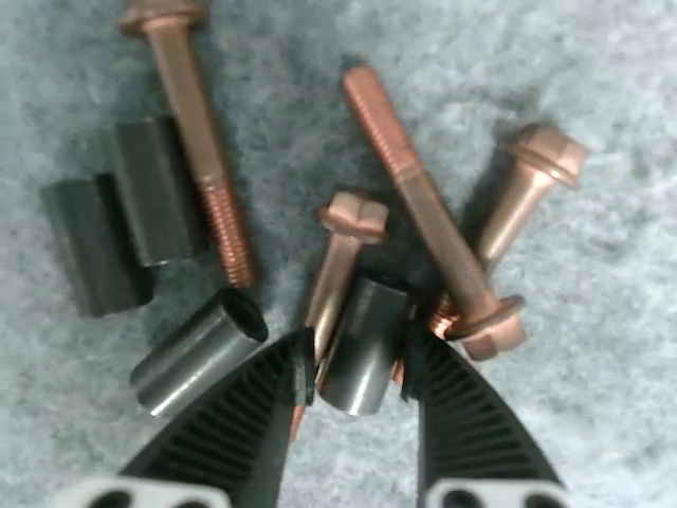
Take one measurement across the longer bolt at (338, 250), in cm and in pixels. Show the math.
Physical size ≈ 3.7 cm
Edges: (302, 323), (366, 195)
Size in the image = √((366 - 302)² + (323 - 195)²) = 143 px
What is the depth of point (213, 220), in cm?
11.9
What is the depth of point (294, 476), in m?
0.141
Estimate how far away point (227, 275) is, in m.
0.124
